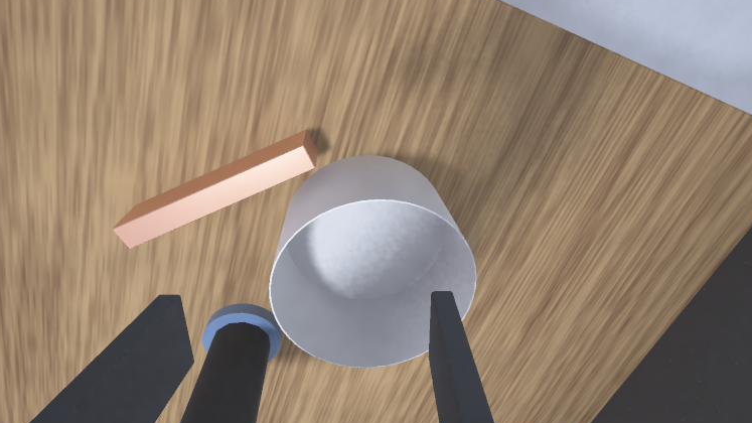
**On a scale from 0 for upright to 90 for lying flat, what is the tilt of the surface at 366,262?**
Roughly 90 degrees.

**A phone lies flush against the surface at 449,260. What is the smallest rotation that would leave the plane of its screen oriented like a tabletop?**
Roughly 89 degrees.

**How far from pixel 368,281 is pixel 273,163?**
Roughly 8 in.

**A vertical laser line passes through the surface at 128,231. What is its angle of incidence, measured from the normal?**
Roughly 0 degrees.

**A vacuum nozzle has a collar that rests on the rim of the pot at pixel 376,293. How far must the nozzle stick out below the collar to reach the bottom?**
Roughly 4 in.

